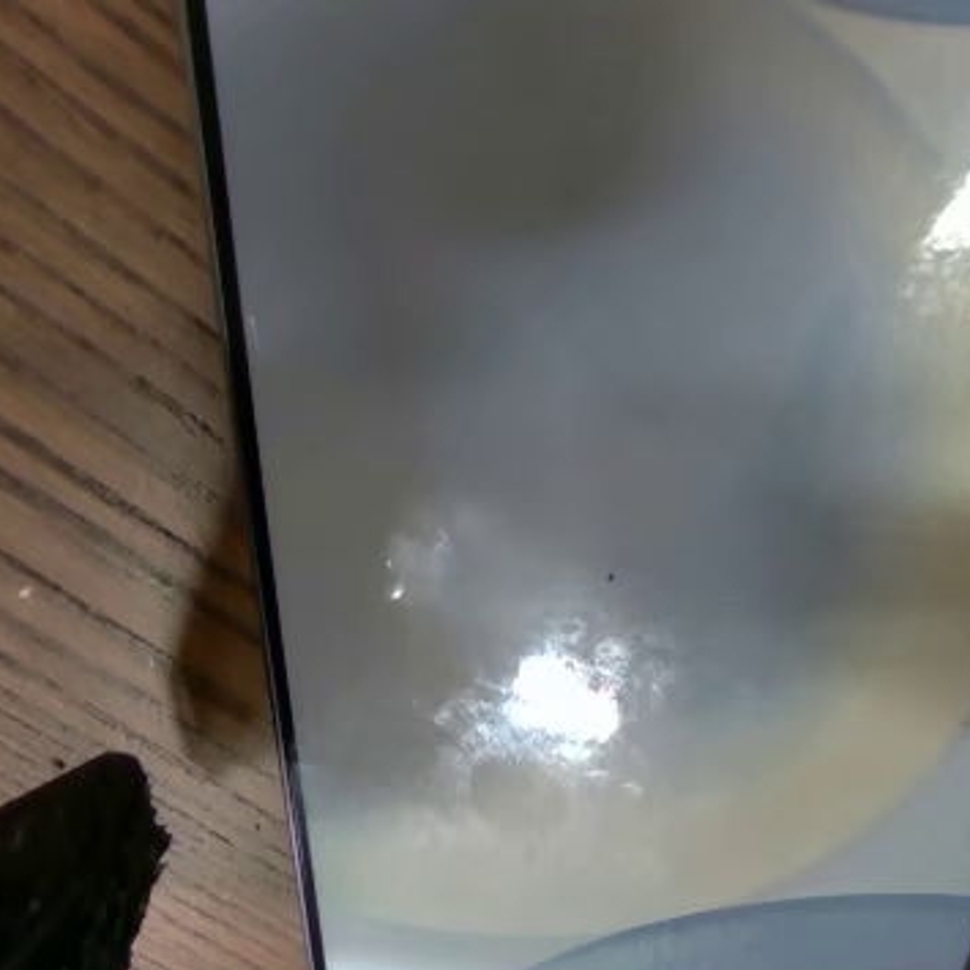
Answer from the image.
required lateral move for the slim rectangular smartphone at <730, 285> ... right
